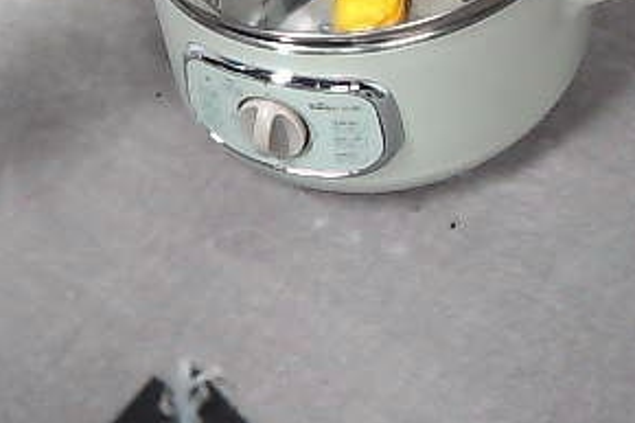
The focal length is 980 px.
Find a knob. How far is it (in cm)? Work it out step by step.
Pixel: (274, 126)
Edge pixels: (239, 112), (305, 145)
Span in pixels = √((305 - 239)² + (145 - 112)²) = 74 px
Actual span ≈ 3.9 cm
Depth = focal length · actual span / span in pixels = 980 · 3.9 / 74 = 51.6 cm
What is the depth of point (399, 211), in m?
0.569
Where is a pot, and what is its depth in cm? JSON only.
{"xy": [393, 108], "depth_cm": 49.1}
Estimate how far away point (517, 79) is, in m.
0.506
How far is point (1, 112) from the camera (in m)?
0.680
